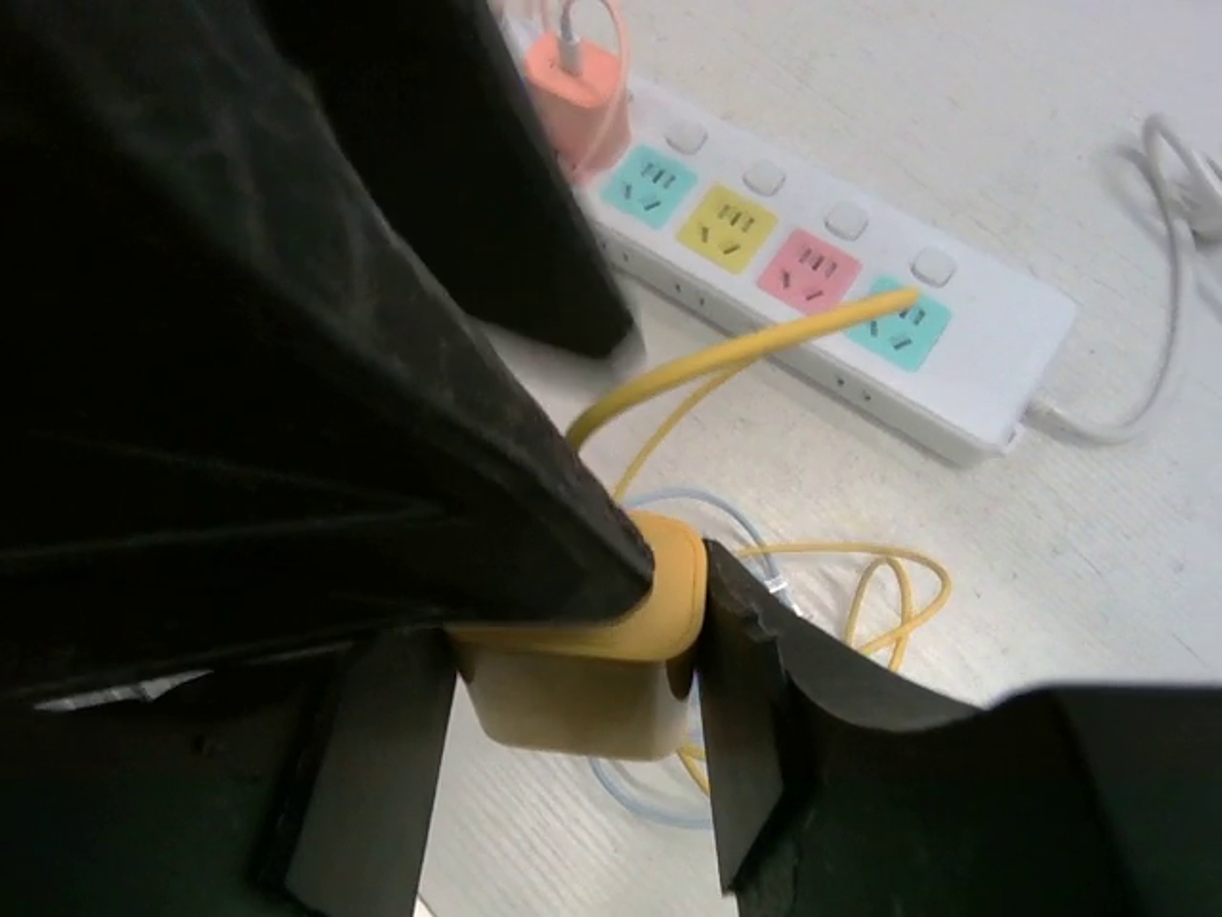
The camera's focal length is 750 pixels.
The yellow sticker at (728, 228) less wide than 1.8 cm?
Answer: Nope
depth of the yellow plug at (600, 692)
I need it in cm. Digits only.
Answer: 12.0
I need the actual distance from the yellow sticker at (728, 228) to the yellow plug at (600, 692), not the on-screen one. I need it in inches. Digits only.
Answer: 10.2
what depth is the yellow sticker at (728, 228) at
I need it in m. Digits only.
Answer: 0.329
